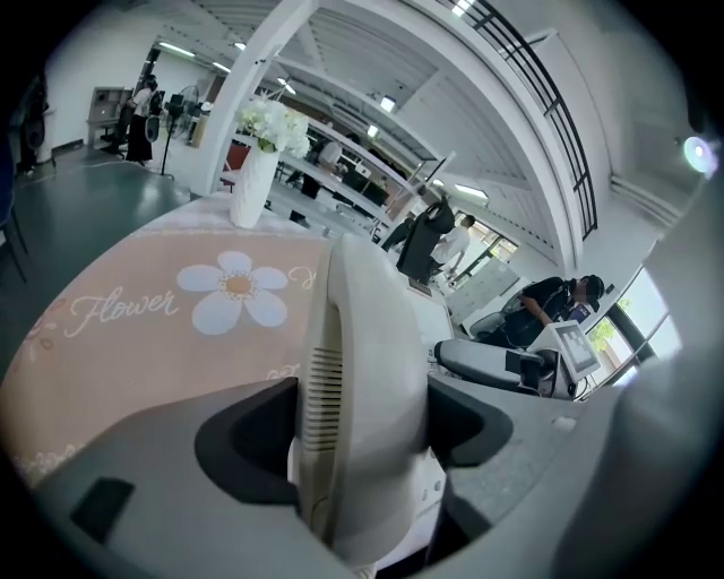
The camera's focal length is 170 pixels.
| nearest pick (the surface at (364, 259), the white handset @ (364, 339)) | the white handset @ (364, 339) |
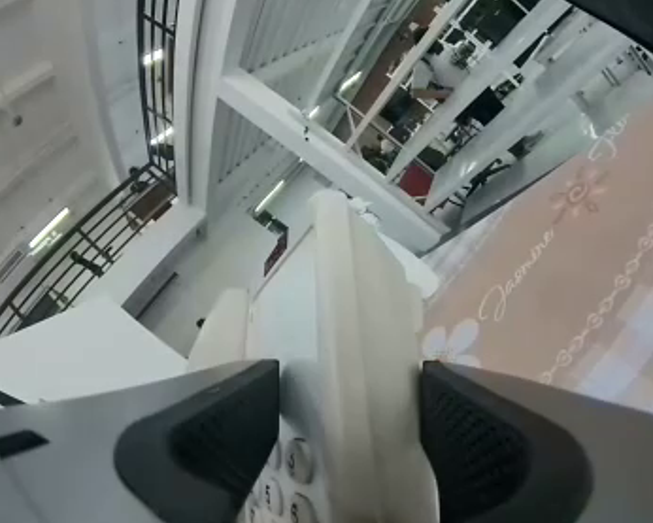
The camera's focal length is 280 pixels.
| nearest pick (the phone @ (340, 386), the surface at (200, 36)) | the phone @ (340, 386) |
